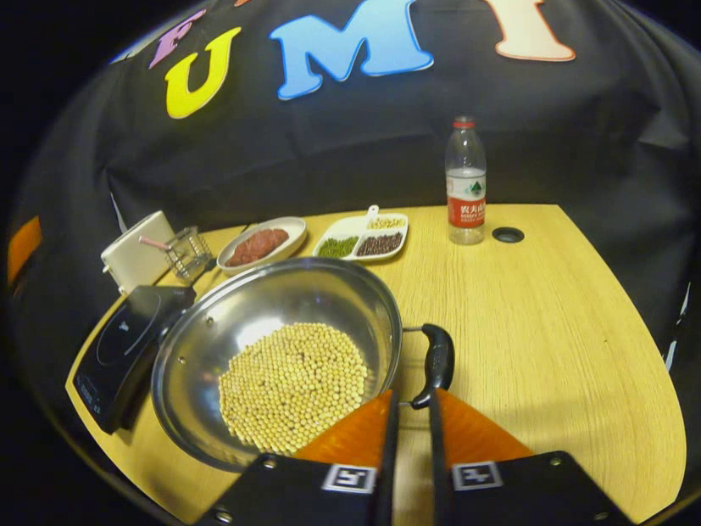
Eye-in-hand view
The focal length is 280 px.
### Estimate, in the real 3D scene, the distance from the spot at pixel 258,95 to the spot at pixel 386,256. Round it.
55 centimeters

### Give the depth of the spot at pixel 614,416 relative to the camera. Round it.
11 centimeters

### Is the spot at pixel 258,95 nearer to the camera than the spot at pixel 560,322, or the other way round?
the spot at pixel 560,322

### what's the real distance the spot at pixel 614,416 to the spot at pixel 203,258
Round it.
75 centimeters

